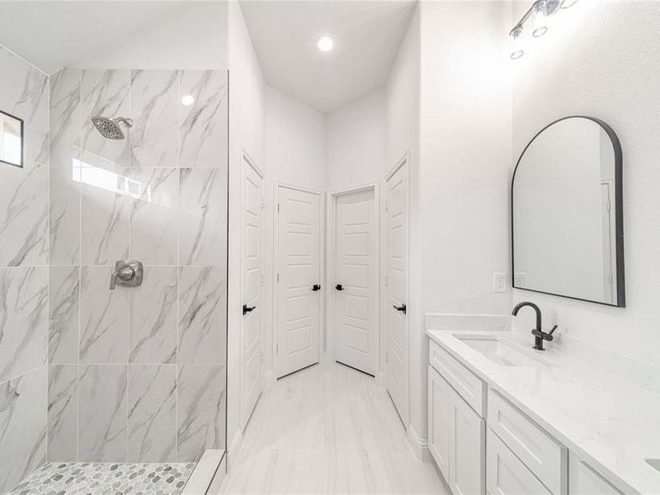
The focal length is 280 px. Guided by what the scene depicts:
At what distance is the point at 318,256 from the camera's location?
10.8ft

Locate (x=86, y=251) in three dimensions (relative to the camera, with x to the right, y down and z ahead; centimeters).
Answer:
(-149, 2, 170)

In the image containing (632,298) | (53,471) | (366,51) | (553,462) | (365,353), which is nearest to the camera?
(553,462)

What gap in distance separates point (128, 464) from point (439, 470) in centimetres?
189

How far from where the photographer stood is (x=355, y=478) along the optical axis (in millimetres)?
1671

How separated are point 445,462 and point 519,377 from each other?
0.77 meters

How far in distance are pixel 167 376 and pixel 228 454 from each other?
605 millimetres

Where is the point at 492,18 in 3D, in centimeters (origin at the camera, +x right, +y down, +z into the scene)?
(109, -153, 186)

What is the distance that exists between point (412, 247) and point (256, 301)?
4.49 ft

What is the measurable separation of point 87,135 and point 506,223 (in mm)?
2718

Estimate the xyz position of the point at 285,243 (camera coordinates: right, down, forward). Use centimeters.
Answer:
(-48, -4, 300)

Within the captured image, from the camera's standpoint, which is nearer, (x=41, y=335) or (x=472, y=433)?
(x=472, y=433)

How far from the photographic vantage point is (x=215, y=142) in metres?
1.72

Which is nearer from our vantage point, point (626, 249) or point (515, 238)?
point (626, 249)

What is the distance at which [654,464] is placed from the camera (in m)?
0.71

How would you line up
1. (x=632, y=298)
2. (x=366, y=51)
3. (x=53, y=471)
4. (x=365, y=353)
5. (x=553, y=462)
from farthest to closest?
(x=365, y=353) → (x=366, y=51) → (x=53, y=471) → (x=632, y=298) → (x=553, y=462)

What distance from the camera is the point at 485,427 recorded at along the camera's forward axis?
120cm

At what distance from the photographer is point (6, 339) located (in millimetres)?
1511

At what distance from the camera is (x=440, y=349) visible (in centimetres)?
164

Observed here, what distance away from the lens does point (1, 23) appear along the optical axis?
141 centimetres

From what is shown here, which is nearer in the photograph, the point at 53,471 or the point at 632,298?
the point at 632,298

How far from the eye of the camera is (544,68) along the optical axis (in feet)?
5.22

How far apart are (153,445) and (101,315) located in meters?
0.85
